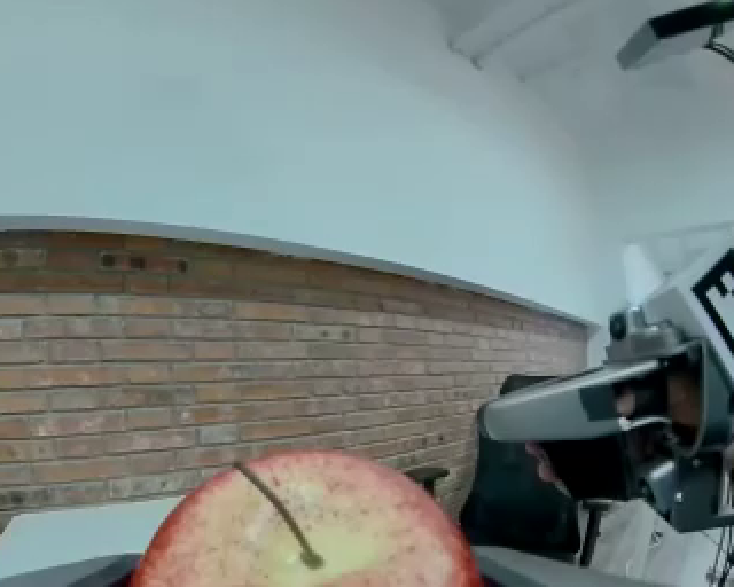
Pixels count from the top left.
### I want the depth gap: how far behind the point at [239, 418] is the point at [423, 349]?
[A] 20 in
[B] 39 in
A

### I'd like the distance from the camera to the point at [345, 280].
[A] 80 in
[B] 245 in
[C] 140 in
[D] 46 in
D

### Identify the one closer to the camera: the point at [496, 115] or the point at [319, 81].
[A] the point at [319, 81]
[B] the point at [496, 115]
A

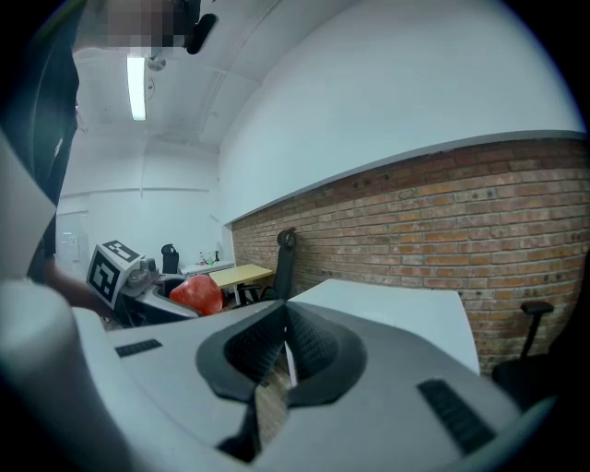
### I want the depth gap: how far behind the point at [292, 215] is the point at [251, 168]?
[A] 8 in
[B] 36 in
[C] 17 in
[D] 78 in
A

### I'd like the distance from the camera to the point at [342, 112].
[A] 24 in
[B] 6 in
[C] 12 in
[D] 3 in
A

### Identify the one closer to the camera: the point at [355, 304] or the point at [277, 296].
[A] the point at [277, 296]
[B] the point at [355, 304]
B

